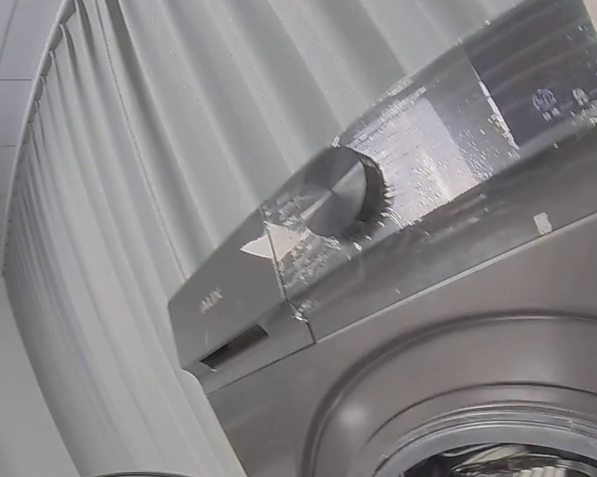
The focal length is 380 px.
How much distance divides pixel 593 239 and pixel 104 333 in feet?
7.06

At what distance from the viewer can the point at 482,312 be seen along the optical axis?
0.20 m

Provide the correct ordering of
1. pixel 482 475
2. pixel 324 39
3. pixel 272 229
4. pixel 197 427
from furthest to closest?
pixel 197 427 → pixel 324 39 → pixel 482 475 → pixel 272 229

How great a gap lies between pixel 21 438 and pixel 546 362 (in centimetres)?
402.9

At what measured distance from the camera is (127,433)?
1.91 meters

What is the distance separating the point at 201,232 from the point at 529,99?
3.742ft

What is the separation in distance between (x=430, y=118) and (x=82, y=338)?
2452mm

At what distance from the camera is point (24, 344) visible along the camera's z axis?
3312 millimetres

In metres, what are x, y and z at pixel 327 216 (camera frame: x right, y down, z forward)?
(0.019, -0.014, 0.253)

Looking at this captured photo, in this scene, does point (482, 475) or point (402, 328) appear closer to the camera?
point (402, 328)

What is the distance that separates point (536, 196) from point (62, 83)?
256.7 cm

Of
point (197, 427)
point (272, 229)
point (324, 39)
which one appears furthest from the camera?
point (197, 427)

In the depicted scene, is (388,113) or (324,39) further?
(324,39)

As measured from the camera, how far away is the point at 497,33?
0.643 ft

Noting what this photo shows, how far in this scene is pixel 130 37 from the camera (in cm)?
151.9

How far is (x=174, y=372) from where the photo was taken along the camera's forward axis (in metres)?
1.45

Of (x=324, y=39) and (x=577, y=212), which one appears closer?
(x=577, y=212)

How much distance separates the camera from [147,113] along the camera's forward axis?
142.8cm

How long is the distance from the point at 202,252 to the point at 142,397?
0.94 metres

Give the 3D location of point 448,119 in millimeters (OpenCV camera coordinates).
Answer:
(82, -71, 212)

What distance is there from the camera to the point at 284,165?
1.01 meters

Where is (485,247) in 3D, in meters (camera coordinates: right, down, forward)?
(0.102, 0.001, 0.200)

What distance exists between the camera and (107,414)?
6.797 feet
